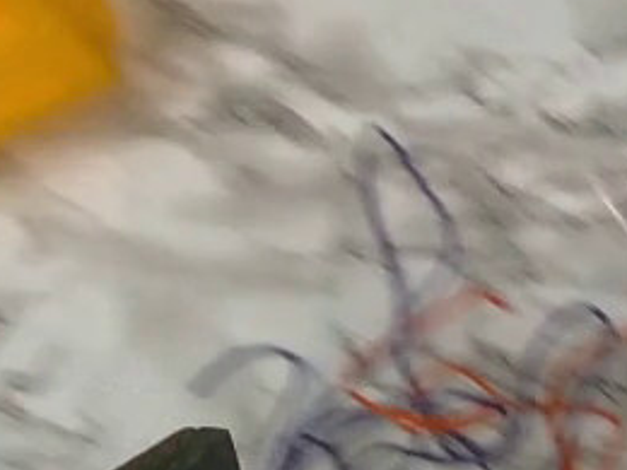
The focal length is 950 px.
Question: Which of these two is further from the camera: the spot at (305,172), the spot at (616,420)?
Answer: the spot at (305,172)

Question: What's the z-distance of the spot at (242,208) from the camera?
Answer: 30.4 cm

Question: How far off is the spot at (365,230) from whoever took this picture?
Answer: 28.3 cm

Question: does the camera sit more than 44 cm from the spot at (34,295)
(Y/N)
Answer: N

